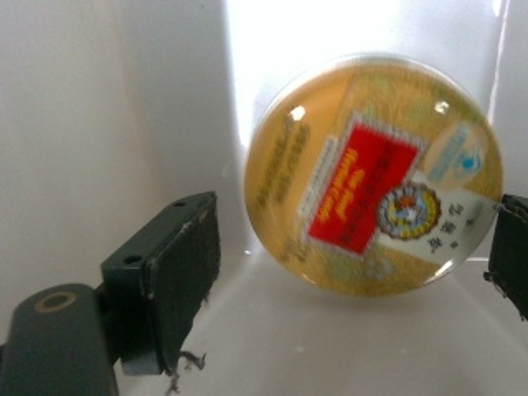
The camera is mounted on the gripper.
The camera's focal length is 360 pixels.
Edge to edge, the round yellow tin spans 69 millimetres.
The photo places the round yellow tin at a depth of 92 millimetres.
